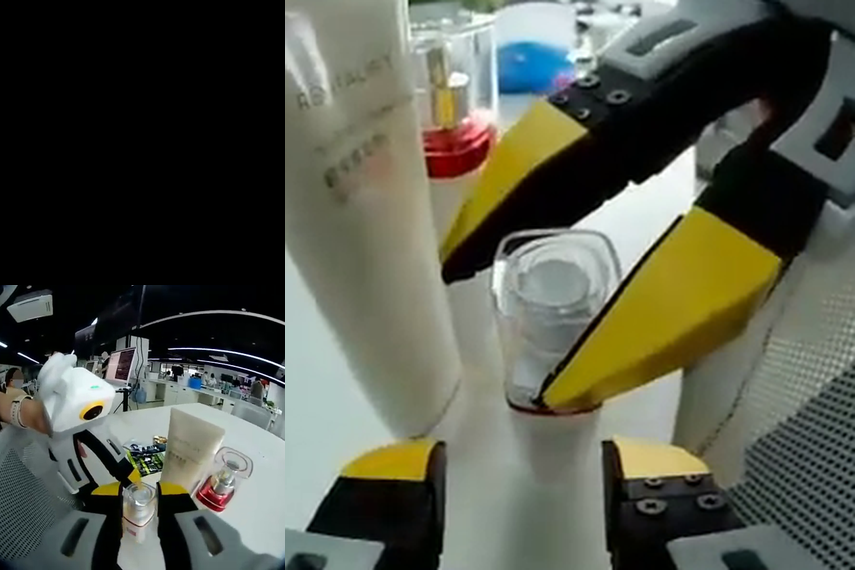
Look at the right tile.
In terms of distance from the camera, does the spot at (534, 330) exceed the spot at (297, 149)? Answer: Yes
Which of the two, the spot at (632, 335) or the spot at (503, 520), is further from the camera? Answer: spot at (503, 520)
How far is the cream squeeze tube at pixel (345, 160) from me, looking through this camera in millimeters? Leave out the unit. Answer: 72
